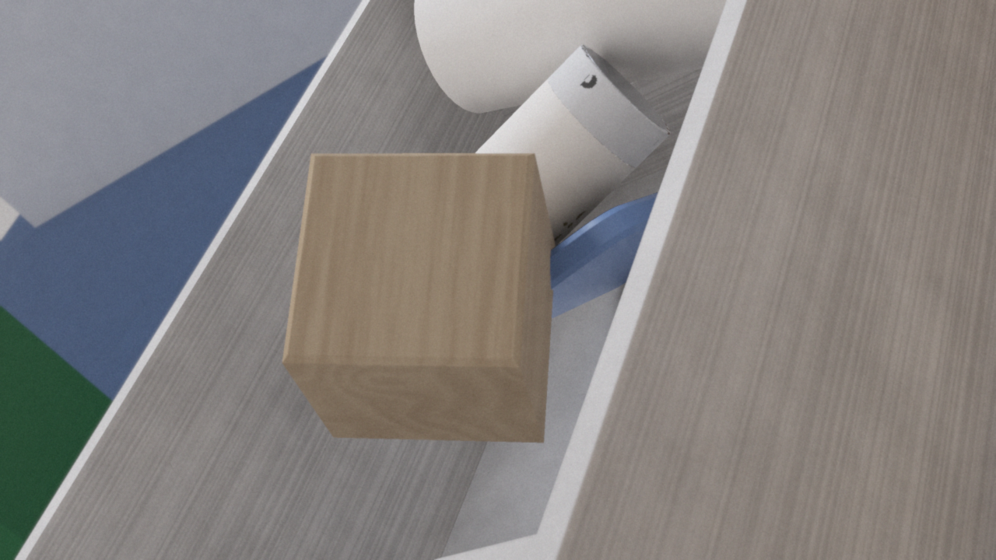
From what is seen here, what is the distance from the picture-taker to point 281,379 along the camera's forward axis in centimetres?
46.0

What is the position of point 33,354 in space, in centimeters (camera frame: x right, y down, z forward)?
(-66.8, 10.7, 222.0)

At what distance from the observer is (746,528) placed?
0.27 m

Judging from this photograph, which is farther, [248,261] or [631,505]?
[248,261]

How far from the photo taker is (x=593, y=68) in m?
0.39

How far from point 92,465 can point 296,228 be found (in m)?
0.11

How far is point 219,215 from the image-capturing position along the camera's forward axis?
13.347 feet

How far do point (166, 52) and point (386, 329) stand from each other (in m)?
4.49

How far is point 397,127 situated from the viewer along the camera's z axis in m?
0.53

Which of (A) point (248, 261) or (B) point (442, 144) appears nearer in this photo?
(A) point (248, 261)

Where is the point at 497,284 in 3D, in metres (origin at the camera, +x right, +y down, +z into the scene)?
(0.000, 0.001, 0.339)

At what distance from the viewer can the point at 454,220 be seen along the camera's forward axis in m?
0.35

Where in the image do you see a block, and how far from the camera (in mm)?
(423, 296), 340 mm

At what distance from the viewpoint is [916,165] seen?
1.198ft

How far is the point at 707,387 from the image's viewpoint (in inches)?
10.85

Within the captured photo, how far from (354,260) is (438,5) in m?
0.12

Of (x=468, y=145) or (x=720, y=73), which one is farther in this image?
(x=468, y=145)

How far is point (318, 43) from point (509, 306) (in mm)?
4199
